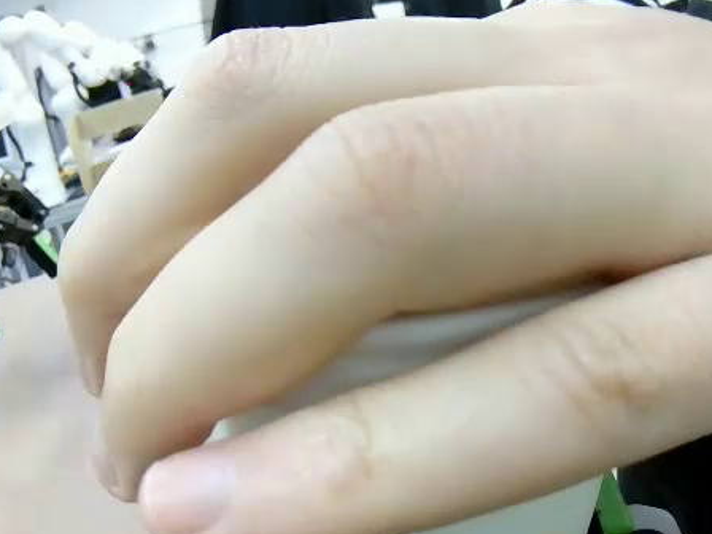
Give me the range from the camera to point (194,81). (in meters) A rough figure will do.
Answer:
0.07 m
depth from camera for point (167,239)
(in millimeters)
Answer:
79 mm
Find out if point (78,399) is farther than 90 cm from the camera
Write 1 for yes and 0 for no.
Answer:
0
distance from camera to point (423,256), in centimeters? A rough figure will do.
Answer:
6 cm
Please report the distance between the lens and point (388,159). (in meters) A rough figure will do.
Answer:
0.06 m
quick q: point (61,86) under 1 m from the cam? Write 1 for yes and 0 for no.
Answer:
0
